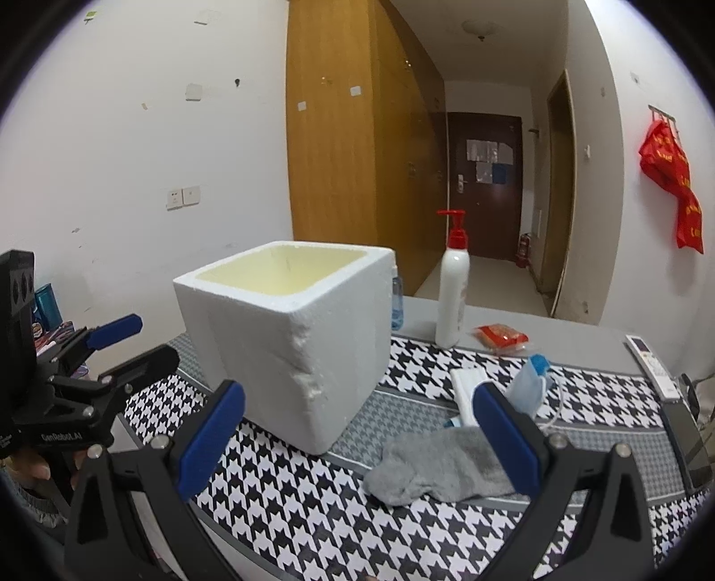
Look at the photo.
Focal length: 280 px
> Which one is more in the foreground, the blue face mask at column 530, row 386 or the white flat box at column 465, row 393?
The blue face mask is nearer the lens.
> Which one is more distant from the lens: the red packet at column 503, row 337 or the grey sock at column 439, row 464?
The more distant is the red packet.
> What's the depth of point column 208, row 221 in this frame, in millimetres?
1130 millimetres or so.
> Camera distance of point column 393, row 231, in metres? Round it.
1.71 metres, roughly.
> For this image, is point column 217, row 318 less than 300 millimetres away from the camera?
Yep
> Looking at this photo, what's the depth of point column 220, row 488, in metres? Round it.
The camera is 0.19 metres from point column 220, row 488.
